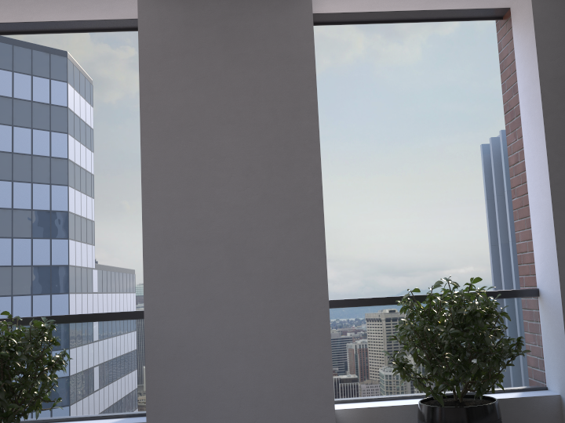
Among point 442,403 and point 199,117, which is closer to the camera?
point 442,403

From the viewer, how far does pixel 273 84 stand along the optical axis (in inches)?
156

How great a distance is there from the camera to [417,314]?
3.69m

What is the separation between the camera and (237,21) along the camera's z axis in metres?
3.99

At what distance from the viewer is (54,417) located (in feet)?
13.4

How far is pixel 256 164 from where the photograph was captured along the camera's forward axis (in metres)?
3.90

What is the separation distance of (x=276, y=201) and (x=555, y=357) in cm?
184

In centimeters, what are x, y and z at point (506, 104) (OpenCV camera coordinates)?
(149, -71, 455)

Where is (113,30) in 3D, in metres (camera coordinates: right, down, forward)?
(-1.08, -1.17, 4.50)

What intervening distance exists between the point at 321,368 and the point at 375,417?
447 millimetres

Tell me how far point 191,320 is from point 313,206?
911 millimetres

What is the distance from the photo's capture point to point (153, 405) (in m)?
3.75

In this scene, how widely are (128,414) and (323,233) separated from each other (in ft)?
5.05

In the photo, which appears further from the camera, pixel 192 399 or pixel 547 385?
pixel 547 385

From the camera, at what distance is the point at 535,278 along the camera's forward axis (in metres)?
4.20

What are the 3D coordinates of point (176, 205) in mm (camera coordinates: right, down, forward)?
(-580, -33, 3871)

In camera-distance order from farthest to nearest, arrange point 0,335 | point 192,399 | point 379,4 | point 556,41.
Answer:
point 379,4
point 556,41
point 192,399
point 0,335

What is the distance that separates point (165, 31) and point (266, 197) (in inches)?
43.8

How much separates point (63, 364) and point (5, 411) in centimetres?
40

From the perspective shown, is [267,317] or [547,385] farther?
[547,385]

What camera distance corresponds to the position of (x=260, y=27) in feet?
13.1

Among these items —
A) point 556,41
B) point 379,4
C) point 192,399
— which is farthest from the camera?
point 379,4

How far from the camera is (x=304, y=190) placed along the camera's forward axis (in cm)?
389
